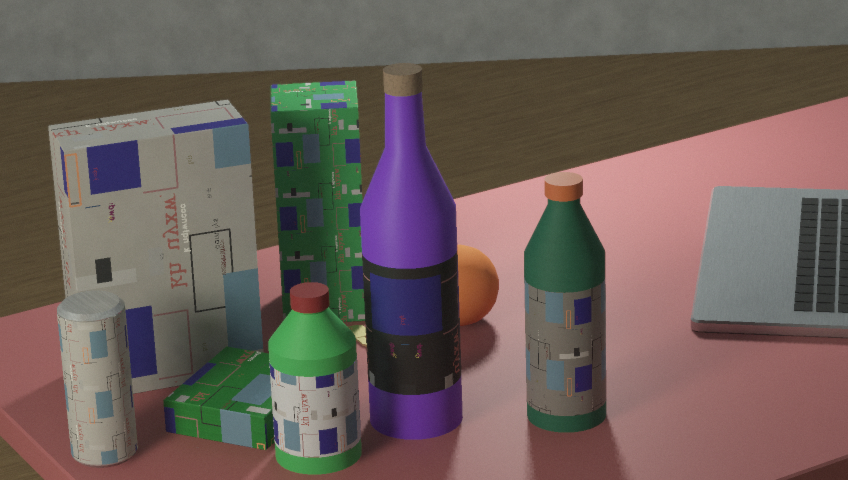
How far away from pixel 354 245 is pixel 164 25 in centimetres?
316.5

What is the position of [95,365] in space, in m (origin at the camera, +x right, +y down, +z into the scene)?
(-0.255, 0.097, 1.888)

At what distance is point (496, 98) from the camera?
16.597ft

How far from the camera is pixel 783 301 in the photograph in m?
2.145

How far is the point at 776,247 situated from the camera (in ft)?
7.401

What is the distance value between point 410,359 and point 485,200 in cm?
51.8

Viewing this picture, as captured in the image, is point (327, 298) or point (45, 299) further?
point (45, 299)

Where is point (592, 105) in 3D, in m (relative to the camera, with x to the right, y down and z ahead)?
(0.347, -0.277, 4.999)

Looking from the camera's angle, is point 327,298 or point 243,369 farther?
point 243,369

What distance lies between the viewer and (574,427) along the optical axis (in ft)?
6.409

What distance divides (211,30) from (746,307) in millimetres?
3227

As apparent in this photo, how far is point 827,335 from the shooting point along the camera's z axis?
6.884 ft

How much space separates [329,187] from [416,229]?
0.246 meters

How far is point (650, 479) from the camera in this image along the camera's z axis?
1.878 m

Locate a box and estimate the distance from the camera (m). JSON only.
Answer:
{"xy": [225, 401], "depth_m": 1.960}

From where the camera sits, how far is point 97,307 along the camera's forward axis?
1.886 m

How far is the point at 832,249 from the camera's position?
224.5 centimetres

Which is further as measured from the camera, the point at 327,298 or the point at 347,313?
the point at 347,313
